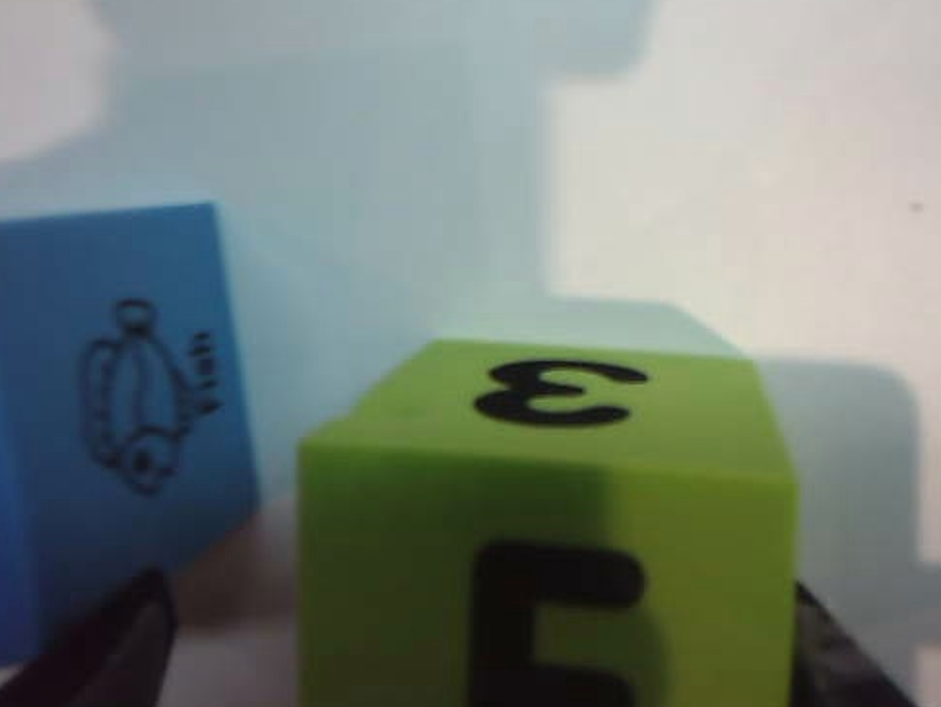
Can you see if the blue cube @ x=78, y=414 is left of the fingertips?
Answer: yes
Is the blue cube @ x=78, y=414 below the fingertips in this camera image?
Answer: no
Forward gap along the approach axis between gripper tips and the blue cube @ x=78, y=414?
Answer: 0.6 in
